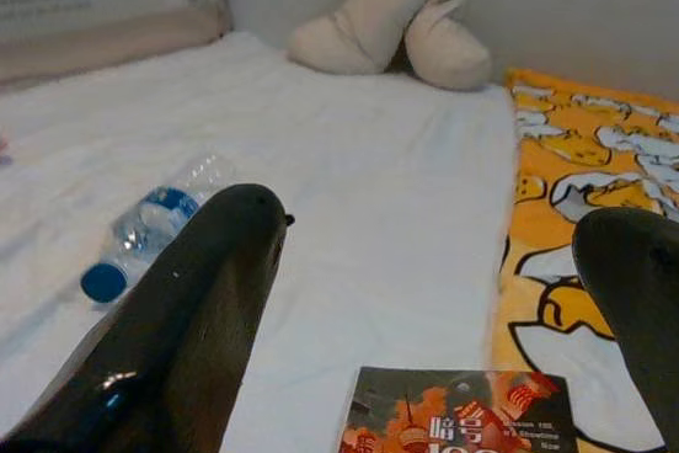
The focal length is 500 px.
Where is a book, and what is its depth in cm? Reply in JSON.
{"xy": [420, 425], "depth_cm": 31.4}
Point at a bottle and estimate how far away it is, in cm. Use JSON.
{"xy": [151, 224], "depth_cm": 42.0}
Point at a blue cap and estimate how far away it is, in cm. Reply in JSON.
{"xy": [102, 283], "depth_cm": 37.2}
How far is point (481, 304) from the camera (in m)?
0.439
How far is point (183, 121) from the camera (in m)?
0.745
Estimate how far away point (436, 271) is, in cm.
48.0
